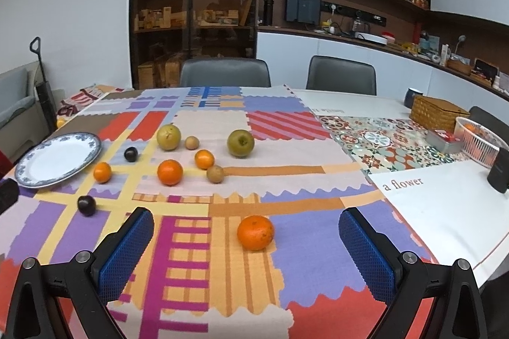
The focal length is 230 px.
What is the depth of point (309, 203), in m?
0.30
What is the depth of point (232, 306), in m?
0.17
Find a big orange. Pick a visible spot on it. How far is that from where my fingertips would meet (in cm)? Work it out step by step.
Where the fingertips would meet: pixel (248, 204), depth ~ 12.9 cm
Big orange: pixel (255, 233), depth ~ 22.0 cm
Ahead = object depth - fingertip depth = 22.0 - 12.9 = 9.1 cm
Right of the fingertips ~ 0.8 cm
Down from the fingertips ~ 5.7 cm
Distance = sqrt(ahead**2 + right**2 + down**2) = sqrt(9.1**2 + 0.8**2 + 5.7**2) = 10.8 cm
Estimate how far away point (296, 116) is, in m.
0.60
